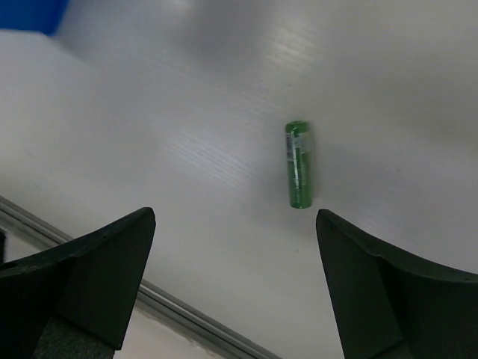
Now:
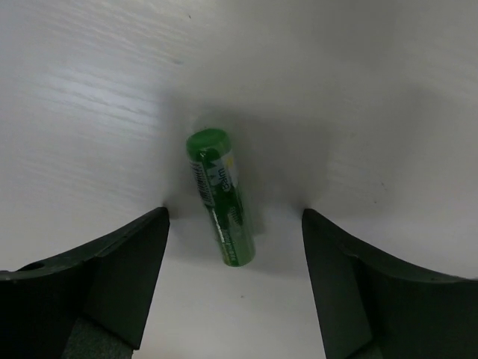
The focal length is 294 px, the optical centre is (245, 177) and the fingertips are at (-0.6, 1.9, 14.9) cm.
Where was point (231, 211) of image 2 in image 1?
[302, 167]
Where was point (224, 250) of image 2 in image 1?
[293, 193]
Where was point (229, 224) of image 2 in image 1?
[300, 174]
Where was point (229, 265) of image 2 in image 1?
[294, 206]
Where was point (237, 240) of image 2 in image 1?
[303, 187]
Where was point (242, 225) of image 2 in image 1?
[307, 178]
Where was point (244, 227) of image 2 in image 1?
[308, 181]
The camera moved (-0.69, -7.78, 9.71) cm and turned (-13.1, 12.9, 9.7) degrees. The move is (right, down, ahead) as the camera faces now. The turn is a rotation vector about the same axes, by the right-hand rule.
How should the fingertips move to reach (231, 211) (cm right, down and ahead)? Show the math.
In image 1: (302, 167)
Lens distortion: small
Without the rotation = (302, 167) rotated by (13.1, -12.9, -9.7) degrees = (228, 95)
Disparity in y = 95 - 211 = -116 px
Pixels from centre = 95 - 177 = -82 px
Depth = (focal length × move down - pixels from centre × move ahead) / disparity = (294 × (-7.78) - (-82) × 9.71) / (-116) = (-2287.32 - (-796.22)) / (-116) = -1491.1 / (-116) = 12.9 cm
Right of the camera = (x - centre x) × depth / focal length = (231 - 245) × 12.9 / 294 = -0.6 cm
Down from the camera = (y - centre y) × depth / focal length = (211 - 177) × 12.9 / 294 = 1.5 cm
From the fingertips = (right, down, depth) - fingertips = (-0.6, 1.5, 12.9) - (-0.6, 1.9, 14.9) = (0.0, -0.4, -2.0) cm
Between the fingers? no
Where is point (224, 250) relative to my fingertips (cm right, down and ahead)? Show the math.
In image 1: (293, 193)
Lens distortion: small
Without the rotation = (293, 193) rotated by (13.1, -12.9, -9.7) degrees = (223, 123)
Disparity in y = 123 - 250 = -127 px
Pixels from centre = 123 - 177 = -54 px
Depth = (focal length × move down - pixels from centre × move ahead) / disparity = (294 × (-7.78) - (-54) × 9.71) / (-127) = (-2287.32 - (-524.34)) / (-127) = -1762.98 / (-127) = 13.9 cm
Right of the camera = (x - centre x) × depth / focal length = (224 - 245) × 13.9 / 294 = -1.0 cm
Down from the camera = (y - centre y) × depth / focal length = (250 - 177) × 13.9 / 294 = 3.5 cm
From the fingertips = (right, down, depth) - fingertips = (-1.0, 3.5, 13.9) - (-0.6, 1.9, 14.9) = (-0.4, 1.6, -1.0) cm
Between the fingers? yes
